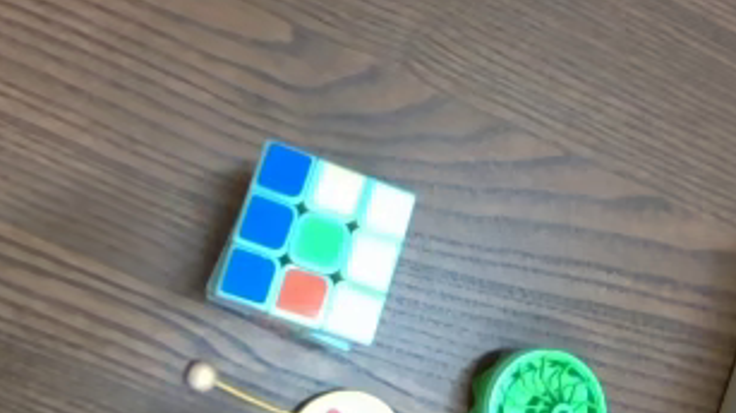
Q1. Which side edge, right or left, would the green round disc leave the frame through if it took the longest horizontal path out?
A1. left

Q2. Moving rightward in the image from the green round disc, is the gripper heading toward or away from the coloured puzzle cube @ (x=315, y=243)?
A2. away from

